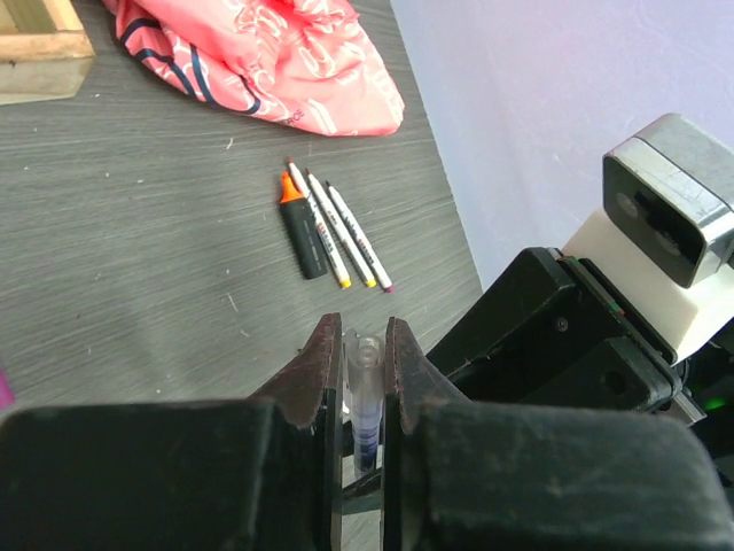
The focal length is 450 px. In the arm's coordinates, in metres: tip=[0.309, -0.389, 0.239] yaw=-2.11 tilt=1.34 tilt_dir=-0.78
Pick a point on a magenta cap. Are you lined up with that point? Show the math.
Magenta cap: at (6, 395)
Where the gripper would land, going straight down: (126, 381)
Offset right in the picture ≈ -0.062 m
Offset up in the picture ≈ -0.014 m
Picture right, in the arm's axes = (cos(yaw), sin(yaw)) = (cos(-2.11), sin(-2.11)) = (-0.513, -0.858)
Picture up, in the arm's axes = (-sin(yaw), cos(yaw)) = (0.858, -0.513)
Move = offset right × picture right + offset up × picture up = -0.062 × (-0.513, -0.858) + (-0.014) × (0.858, -0.513) = (0.020, 0.060) m
New position = tip + move = (0.309, -0.389) + (0.020, 0.060) = (0.329, -0.329) m
Length of the move = √(0.020² + 0.060²) = 0.063 m
Lined up (within 0.02 m)? 0.063 ≥ 0.02, so no
